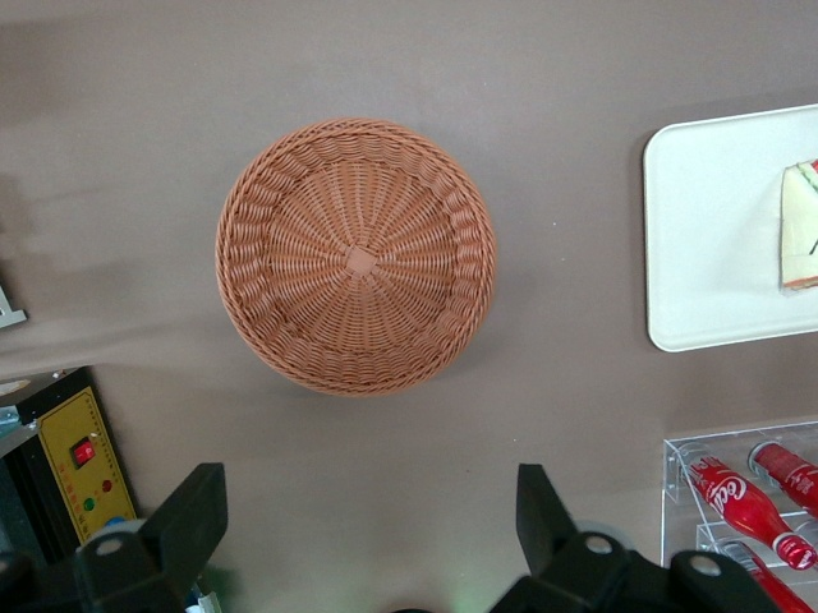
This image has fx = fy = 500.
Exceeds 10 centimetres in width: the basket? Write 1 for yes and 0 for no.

1

